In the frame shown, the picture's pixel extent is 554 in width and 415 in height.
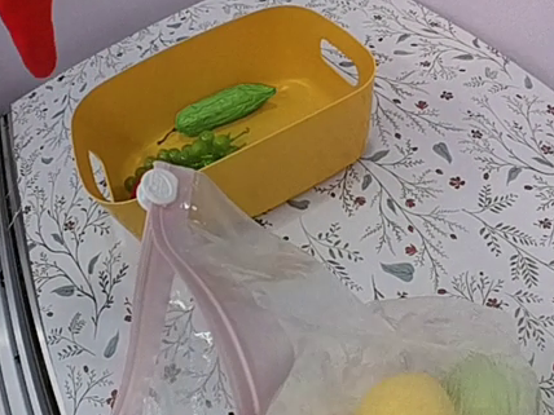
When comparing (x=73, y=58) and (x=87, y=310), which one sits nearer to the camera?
(x=87, y=310)

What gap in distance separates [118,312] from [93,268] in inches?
2.77

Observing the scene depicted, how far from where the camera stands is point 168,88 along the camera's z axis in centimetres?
52.0

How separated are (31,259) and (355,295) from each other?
0.39m

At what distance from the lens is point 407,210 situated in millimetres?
444

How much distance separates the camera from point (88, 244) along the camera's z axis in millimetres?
487

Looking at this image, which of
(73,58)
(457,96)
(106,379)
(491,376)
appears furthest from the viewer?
(73,58)

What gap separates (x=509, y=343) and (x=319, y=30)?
39.2cm

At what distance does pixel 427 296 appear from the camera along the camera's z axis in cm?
38.5

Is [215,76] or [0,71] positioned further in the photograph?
[0,71]

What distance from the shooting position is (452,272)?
0.40 m

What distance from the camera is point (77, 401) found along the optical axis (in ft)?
1.23

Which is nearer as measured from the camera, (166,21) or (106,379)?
(106,379)

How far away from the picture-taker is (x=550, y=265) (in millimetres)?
377

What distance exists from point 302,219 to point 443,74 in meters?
0.30

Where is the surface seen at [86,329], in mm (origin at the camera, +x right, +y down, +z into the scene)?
(-199, 129, 421)

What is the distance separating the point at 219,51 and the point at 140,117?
0.13m

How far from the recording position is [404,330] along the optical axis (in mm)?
351

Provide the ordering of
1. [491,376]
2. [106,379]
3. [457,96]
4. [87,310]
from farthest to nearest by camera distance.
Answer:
[457,96], [87,310], [106,379], [491,376]

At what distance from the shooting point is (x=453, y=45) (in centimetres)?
58.8

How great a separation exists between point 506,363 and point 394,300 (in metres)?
0.12

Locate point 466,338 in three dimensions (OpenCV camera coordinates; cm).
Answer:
(15.9, 10.7, 33.5)

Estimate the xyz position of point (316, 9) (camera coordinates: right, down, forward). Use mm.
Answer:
(72, -336, 700)
